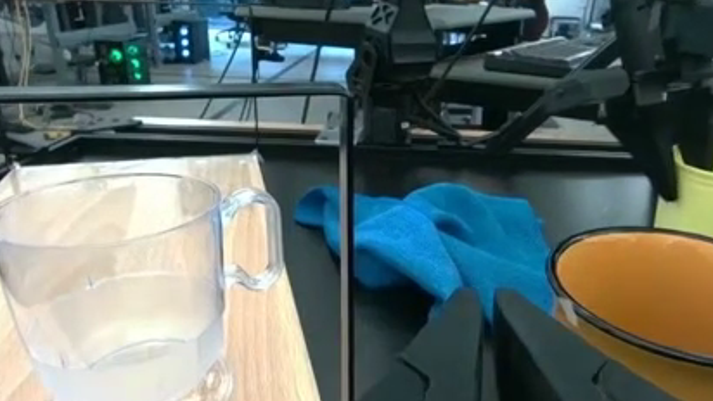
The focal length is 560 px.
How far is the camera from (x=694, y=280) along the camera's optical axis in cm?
24.7

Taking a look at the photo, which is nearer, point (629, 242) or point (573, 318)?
point (573, 318)

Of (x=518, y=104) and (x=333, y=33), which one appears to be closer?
(x=518, y=104)

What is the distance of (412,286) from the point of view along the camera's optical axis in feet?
1.331

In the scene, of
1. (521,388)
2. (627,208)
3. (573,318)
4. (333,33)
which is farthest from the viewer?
(333,33)

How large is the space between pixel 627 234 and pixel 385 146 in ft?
1.562

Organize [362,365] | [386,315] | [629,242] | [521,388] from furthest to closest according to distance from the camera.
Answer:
[386,315]
[362,365]
[629,242]
[521,388]

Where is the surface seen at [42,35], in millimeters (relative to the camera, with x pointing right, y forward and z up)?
(-2111, 4166, 1121)

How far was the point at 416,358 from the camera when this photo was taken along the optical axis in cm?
7.3

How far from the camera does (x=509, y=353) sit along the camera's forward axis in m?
0.085

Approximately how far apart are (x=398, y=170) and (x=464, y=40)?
0.449 meters

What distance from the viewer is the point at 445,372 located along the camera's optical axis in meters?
0.069

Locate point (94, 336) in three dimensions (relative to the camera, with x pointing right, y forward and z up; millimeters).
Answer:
(-88, 203, -47)

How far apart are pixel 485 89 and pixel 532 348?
0.949 meters

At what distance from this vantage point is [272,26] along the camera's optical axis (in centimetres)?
115.0

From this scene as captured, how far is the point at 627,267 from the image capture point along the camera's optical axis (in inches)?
10.23

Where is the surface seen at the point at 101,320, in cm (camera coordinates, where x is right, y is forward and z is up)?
(-8.5, 20.1, -4.1)

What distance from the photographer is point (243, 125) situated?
803mm

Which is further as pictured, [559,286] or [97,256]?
[559,286]

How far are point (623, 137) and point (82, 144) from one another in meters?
0.634

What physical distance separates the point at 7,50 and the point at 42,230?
14.708ft

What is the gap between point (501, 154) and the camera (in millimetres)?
707

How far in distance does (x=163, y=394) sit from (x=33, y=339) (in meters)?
0.048
